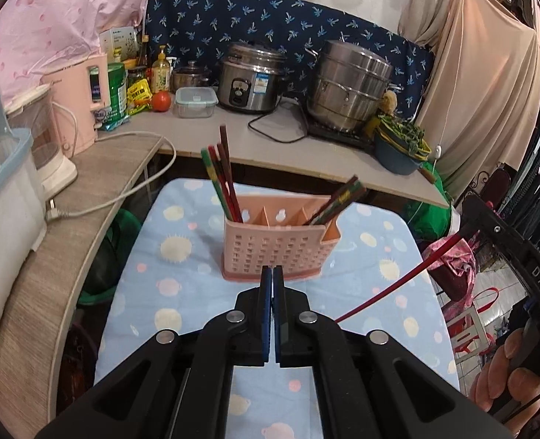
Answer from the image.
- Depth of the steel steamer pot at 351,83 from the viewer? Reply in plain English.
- Estimated at 61.5 cm.
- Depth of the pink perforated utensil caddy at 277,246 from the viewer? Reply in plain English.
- Estimated at 32.7 cm.
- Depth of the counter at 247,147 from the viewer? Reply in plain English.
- Estimated at 63.0 cm.
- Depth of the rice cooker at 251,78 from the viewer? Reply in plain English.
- Estimated at 67.9 cm.
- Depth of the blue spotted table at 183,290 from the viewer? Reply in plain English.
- Estimated at 34.9 cm.
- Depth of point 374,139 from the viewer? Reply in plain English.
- Estimated at 78.2 cm.
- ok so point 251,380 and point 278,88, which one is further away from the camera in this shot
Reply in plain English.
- The more distant is point 278,88.
